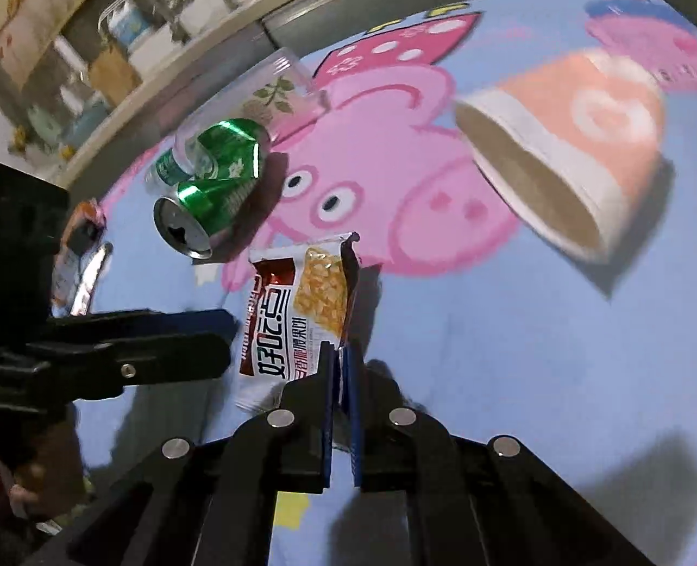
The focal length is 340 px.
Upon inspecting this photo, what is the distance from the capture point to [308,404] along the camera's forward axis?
0.088 meters

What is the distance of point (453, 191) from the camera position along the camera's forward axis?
0.155 m

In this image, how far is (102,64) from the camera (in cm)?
89.8

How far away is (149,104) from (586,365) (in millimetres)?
963

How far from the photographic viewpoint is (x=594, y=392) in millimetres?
87

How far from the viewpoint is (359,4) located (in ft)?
1.807

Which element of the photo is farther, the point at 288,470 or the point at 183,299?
the point at 183,299

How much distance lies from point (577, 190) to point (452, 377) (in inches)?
3.07

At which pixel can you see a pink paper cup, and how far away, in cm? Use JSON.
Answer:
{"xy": [568, 145], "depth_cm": 8.6}

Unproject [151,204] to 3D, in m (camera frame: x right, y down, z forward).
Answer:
(-0.266, -0.105, 0.389)

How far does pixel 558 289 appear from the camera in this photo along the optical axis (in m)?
0.110

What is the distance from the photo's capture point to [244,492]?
2.13 inches

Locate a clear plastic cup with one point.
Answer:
(275, 90)

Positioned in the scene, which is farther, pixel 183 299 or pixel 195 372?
pixel 183 299

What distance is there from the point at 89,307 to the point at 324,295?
0.389 metres

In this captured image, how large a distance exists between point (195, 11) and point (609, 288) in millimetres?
1394

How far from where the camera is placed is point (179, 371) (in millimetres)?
118

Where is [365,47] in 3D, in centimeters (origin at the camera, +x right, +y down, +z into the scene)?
(2.2, -26.9, 31.6)

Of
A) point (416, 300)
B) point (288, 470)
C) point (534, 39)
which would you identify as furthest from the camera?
point (534, 39)

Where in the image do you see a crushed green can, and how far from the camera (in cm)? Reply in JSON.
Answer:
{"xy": [209, 199], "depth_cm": 19.9}
